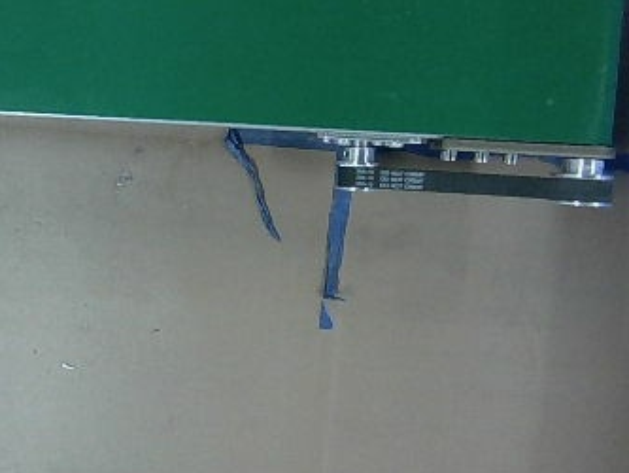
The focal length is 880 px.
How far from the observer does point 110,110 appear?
0.393m

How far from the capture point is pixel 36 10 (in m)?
0.387

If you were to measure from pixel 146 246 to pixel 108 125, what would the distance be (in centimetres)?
6.9

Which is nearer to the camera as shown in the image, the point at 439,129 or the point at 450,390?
the point at 439,129

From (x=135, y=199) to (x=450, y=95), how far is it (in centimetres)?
17.5

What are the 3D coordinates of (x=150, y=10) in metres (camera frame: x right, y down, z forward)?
(-0.074, -0.103, 0.392)

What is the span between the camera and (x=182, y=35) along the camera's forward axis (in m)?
0.394

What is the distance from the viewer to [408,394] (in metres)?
0.493

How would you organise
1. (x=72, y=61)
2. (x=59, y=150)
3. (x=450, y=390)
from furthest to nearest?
(x=450, y=390)
(x=59, y=150)
(x=72, y=61)

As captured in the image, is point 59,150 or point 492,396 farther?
point 492,396

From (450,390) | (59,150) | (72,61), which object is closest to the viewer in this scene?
(72,61)

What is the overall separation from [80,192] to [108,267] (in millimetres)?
44

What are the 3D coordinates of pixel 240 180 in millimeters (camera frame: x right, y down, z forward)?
(-40, -30, 473)

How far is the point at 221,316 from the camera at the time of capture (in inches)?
18.86

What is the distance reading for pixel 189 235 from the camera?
0.473m

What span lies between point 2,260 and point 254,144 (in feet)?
0.495

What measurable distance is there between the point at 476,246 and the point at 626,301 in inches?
3.40

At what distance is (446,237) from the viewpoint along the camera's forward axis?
48.7 cm

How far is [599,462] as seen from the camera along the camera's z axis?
506 millimetres

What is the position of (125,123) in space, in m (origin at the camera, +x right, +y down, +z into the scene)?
(-0.101, -0.061, 0.464)

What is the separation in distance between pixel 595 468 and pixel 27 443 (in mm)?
314

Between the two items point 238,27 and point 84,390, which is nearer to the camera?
point 238,27

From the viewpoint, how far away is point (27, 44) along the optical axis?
0.388 meters
